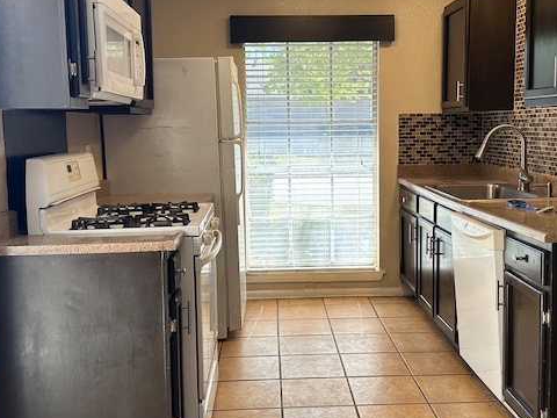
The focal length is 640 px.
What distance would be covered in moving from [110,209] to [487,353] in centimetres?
181

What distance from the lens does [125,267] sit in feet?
7.16

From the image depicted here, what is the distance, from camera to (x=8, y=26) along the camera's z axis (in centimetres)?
206

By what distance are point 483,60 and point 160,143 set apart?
79.7 inches

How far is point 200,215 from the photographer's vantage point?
109 inches

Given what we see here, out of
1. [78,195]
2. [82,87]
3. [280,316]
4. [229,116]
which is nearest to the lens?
[82,87]

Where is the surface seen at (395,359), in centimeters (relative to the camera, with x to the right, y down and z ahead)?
(62, 80, 340)

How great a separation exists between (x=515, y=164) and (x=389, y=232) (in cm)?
103

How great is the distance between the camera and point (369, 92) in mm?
4455

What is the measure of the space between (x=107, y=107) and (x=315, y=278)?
2.09 metres

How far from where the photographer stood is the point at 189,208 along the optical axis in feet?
9.72

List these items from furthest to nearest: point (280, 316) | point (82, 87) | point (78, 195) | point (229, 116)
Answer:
point (280, 316) > point (229, 116) > point (78, 195) > point (82, 87)

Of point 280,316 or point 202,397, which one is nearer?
point 202,397

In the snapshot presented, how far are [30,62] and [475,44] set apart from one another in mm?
2743

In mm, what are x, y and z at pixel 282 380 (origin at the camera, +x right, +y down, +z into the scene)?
(21, 844, 3169)

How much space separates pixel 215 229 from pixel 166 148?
75 cm

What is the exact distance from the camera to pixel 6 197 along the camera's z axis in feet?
7.65

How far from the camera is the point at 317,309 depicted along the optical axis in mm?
4352

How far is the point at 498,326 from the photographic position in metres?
2.63

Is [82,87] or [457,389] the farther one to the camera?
[457,389]

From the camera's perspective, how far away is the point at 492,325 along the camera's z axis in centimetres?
269

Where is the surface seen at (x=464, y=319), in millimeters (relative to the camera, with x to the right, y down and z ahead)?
(896, 533, 3047)
